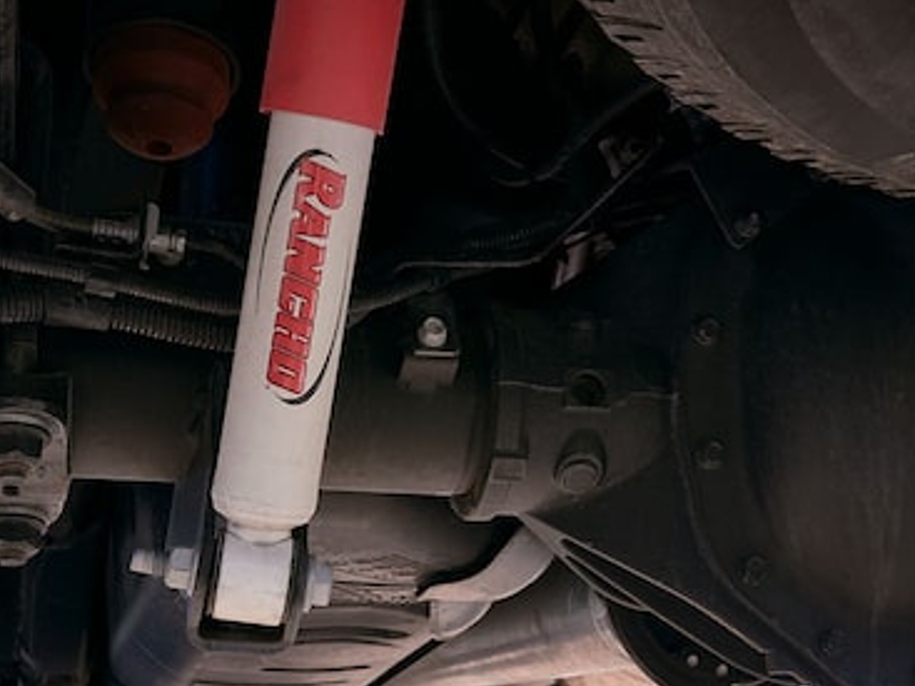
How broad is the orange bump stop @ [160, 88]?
8.7 cm
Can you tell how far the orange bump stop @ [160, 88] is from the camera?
112.4 cm
